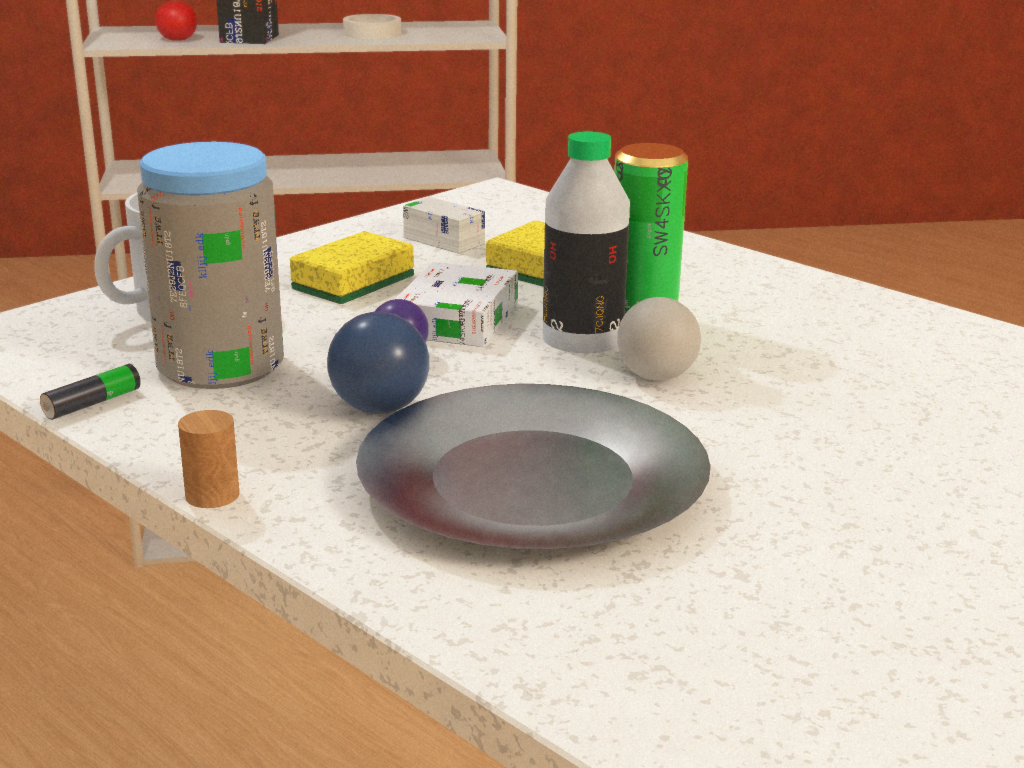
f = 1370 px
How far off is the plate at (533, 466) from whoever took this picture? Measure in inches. 32.6 inches.
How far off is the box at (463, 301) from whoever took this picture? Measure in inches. 39.8 inches.
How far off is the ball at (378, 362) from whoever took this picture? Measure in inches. 33.9 inches.
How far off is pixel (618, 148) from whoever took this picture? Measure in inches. 159.7 inches.
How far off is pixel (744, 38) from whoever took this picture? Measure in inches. 156.6 inches.
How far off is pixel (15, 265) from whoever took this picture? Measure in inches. 152.1 inches.
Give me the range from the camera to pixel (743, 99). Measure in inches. 159.5 inches.
